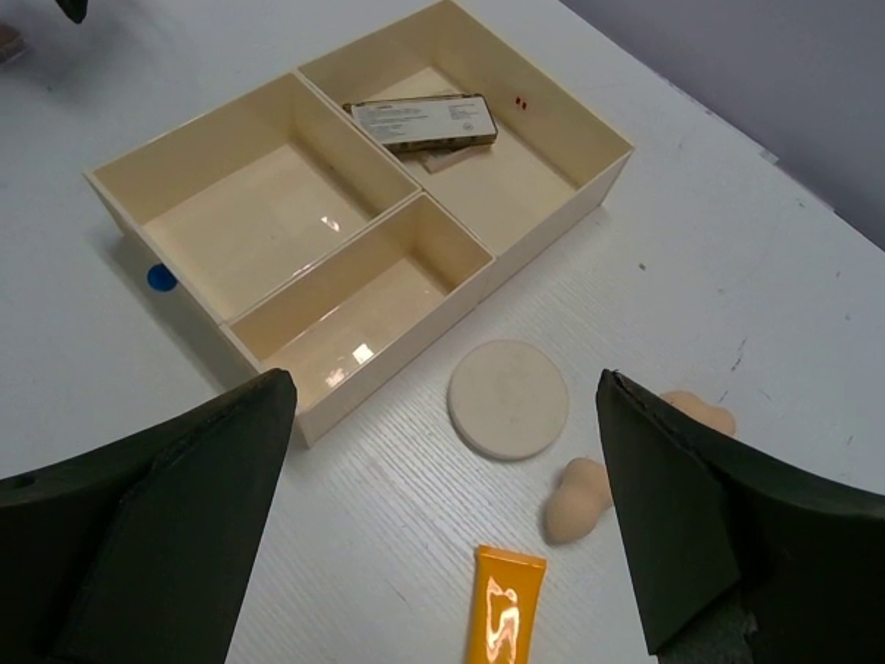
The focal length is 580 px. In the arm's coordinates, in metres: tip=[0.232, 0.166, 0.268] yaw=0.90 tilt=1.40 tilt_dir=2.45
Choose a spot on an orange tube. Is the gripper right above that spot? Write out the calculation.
Orange tube: at (501, 606)
Where the gripper would land: (394, 536)
Gap right in the picture ≈ 0.069 m
Gap up in the picture ≈ -0.040 m
Picture right, in the arm's axes = (cos(yaw), sin(yaw)) = (cos(0.90), sin(0.90)) = (0.622, 0.783)
Picture up, in the arm's axes = (-sin(yaw), cos(yaw)) = (-0.783, 0.622)
Move = gap right * picture right + gap up * picture up = 0.069 * (0.622, 0.783) + (-0.040) * (-0.783, 0.622) = (0.074, 0.029) m
New position = tip + move = (0.232, 0.166) + (0.074, 0.029) = (0.306, 0.195) m
Length of the move = sqrt(0.074^2 + 0.029^2) = 0.079 m
Lined up (within 0.02 m)? 0.079 >= 0.02, so no
